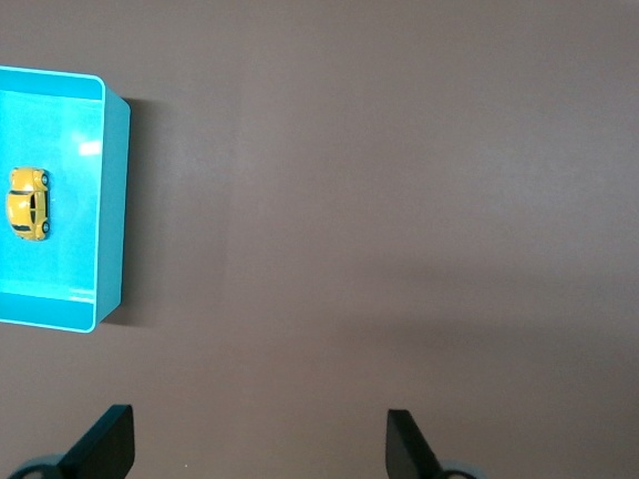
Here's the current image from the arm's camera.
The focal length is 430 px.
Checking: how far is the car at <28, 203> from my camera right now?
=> The depth is 608 millimetres.
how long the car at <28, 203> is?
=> 104 millimetres.
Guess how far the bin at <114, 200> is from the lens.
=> Somewhere near 585 millimetres.
